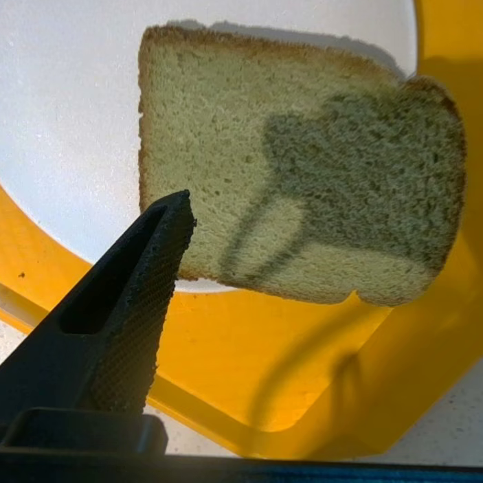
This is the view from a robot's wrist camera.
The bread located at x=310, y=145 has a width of 124 mm.
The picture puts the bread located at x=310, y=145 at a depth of 164 mm.
